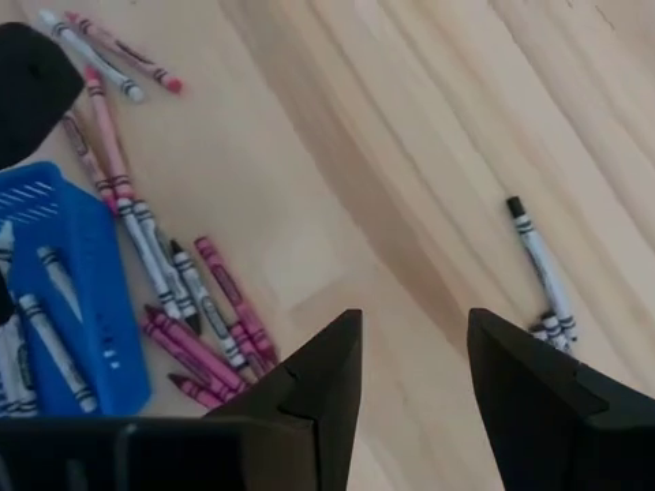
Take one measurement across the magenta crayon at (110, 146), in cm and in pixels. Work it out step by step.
Real span ~ 9.2 cm
Endpoints: (87, 65), (125, 197)
Span in pixels = sqrt((125 - 87)**2 + (197 - 65)**2) = 137 px
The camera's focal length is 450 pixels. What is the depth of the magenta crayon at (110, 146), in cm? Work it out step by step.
Depth = focal length * real span / span in pixels = 450 * 9.2 / 137 = 30.2 cm
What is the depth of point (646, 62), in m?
0.268
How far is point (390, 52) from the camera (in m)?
0.277
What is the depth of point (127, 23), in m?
0.288
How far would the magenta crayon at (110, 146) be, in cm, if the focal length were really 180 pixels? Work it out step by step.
Depth = focal length * real span / span in pixels = 180 * 9.2 / 137 = 12.1 cm
